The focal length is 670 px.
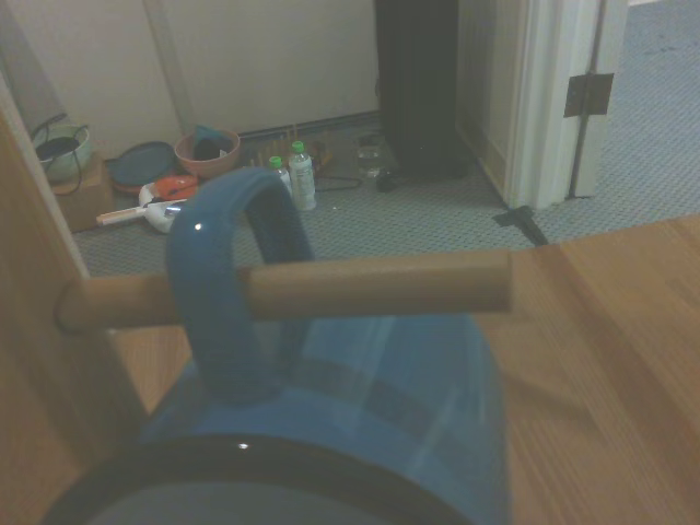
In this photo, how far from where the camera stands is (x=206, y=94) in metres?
1.939

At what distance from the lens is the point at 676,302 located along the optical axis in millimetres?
426

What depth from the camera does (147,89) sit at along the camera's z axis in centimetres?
190.0

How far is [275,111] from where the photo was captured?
6.580 ft

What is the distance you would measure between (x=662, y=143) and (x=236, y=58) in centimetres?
118.6

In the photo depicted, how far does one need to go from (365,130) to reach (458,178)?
1.261ft

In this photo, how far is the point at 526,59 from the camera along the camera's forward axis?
4.727 ft

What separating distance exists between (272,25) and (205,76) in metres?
0.238

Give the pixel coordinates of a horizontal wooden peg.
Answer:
[296, 287]

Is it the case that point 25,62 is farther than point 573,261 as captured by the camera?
Yes

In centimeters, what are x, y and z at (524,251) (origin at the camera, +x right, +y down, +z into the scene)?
(12.6, -1.1, 48.0)

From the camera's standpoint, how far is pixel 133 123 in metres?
1.955

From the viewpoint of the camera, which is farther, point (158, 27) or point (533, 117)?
point (158, 27)

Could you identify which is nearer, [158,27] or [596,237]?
[596,237]

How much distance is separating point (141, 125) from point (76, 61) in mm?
240

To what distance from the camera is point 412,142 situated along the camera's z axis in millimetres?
1747

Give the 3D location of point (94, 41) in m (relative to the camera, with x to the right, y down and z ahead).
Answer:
(-0.669, -0.596, 1.794)

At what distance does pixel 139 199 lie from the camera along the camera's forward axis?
1891 millimetres
